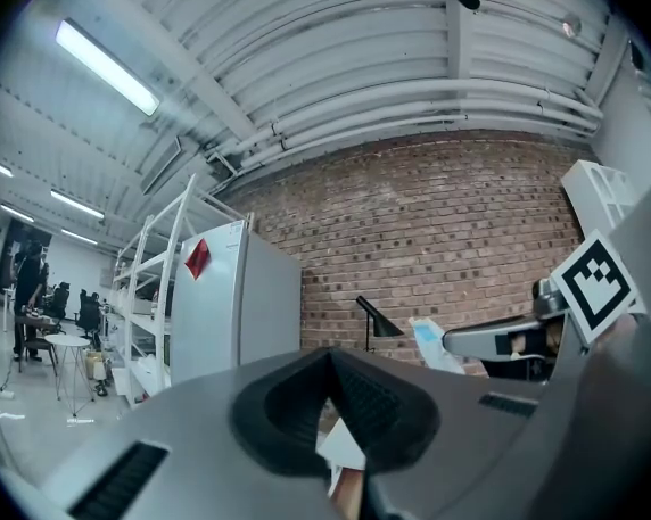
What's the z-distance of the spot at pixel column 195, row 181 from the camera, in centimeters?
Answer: About 92.1 centimeters.
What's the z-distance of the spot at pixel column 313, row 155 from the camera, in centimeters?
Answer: About 150.0 centimeters.
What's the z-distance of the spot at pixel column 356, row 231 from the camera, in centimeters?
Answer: About 113.2 centimeters.
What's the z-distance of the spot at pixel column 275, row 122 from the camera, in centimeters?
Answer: About 113.8 centimeters.
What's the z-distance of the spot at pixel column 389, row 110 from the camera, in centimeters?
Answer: About 101.1 centimeters.
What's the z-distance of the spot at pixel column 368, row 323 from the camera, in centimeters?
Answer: About 89.3 centimeters.
